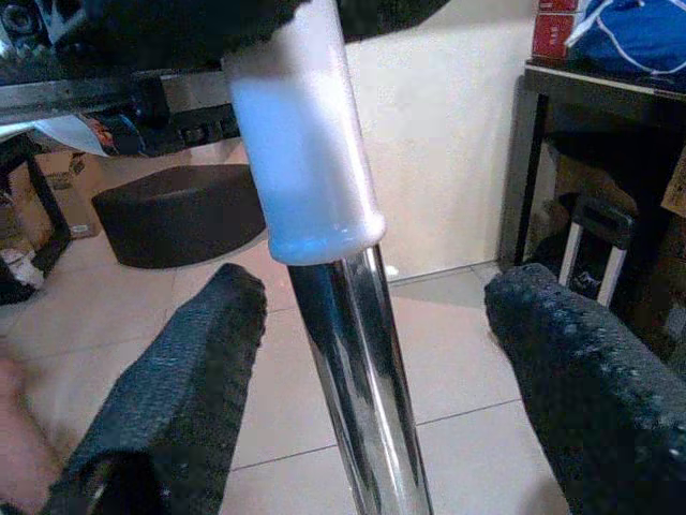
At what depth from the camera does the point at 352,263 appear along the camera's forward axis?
94 mm

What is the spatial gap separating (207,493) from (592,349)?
6.5cm

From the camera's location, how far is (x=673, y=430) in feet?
0.177

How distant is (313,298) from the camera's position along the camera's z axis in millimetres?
95

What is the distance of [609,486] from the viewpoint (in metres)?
0.062

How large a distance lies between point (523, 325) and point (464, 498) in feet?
2.975

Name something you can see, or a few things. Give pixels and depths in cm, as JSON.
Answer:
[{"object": "white plastic collar", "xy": [304, 161], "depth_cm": 8.1}, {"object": "shaft", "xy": [359, 355], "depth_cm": 10.5}]

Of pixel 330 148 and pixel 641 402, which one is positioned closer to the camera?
pixel 641 402

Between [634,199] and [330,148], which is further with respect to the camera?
[634,199]

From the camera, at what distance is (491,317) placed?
102 millimetres

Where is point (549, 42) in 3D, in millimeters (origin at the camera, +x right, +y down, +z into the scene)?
(495, -504, 1029)

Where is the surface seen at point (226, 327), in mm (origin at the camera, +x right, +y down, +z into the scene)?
(-23, 15, 84)

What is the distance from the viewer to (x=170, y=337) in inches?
2.87

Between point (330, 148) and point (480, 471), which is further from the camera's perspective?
point (480, 471)

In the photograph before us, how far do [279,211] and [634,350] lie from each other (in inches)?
2.61

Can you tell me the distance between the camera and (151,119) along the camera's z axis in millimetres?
98

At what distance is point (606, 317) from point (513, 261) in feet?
4.207

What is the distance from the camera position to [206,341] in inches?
2.85
